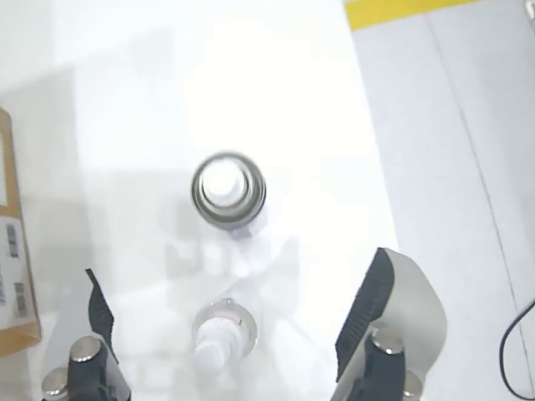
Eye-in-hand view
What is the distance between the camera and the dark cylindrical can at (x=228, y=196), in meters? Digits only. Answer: 0.159
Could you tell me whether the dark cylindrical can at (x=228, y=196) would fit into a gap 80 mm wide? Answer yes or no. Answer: Yes.
